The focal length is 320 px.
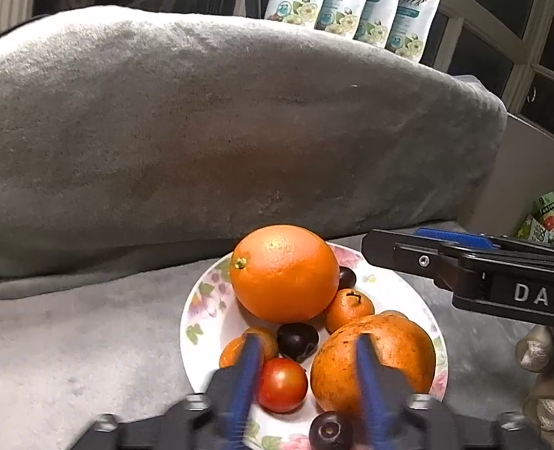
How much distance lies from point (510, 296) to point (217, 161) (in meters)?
0.191

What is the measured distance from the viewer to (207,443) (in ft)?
0.210

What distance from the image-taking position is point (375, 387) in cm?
7.9

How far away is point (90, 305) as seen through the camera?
207 millimetres

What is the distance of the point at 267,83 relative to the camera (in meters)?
0.201

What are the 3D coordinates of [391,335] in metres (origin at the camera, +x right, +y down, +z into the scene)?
(0.058, 0.055, 0.144)

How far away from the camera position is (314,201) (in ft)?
0.936

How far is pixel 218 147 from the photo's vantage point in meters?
0.209

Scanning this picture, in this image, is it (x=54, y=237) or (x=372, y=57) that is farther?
(x=372, y=57)

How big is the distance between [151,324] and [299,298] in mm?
109

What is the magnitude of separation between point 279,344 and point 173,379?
7.4 cm

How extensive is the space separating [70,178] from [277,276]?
0.148 metres

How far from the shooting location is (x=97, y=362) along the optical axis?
0.171 m

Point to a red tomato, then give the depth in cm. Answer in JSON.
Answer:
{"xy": [282, 385], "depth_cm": 15.6}

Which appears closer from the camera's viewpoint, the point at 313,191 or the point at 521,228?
the point at 313,191

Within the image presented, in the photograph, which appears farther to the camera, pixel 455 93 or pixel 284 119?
pixel 455 93

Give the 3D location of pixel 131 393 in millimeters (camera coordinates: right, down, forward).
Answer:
(-93, 101, 160)

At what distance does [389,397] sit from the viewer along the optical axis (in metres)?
0.073
